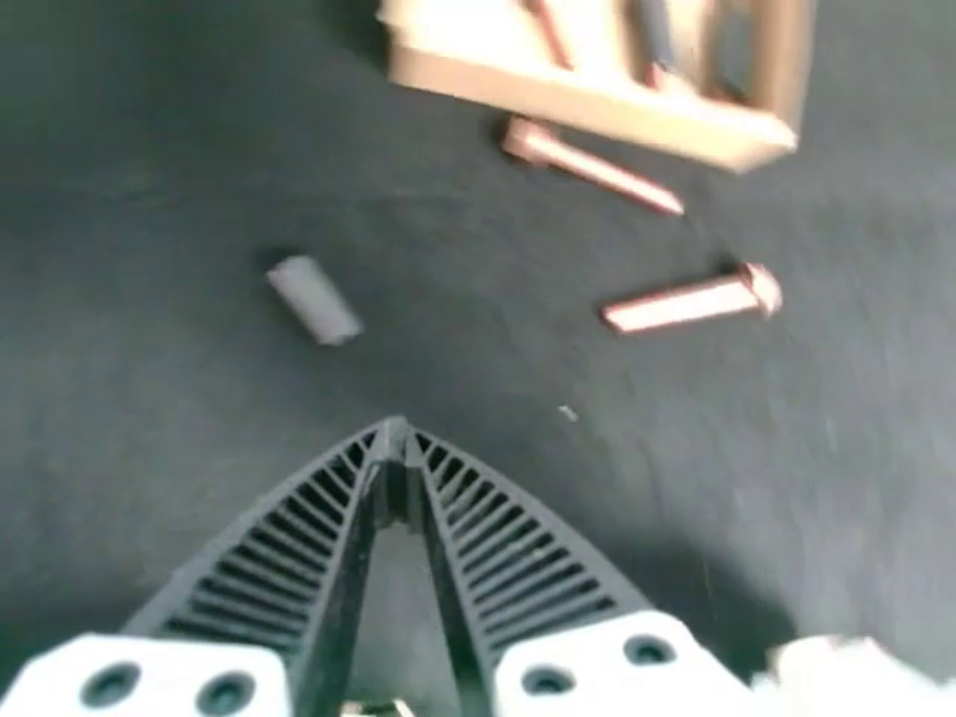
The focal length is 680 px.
Question: With the gripper opened to 1 centimetre, will the loose grey sleeve at pixel column 312, row 298 fit between the fingers?
Answer: no

Question: Determine the length of the loose grey sleeve at pixel column 312, row 298. Roughly is fine. Spell it out.
Answer: four centimetres

Question: How far is the box at pixel column 598, row 118 from me, looking through this camera? Roughly is fine. Spell it out.
Answer: twenty-nine centimetres

Question: Checking: how far is the loose grey sleeve at pixel column 312, row 298 from the box at pixel column 598, row 118? Roughly is fine. Spell it out.
Answer: fourteen centimetres

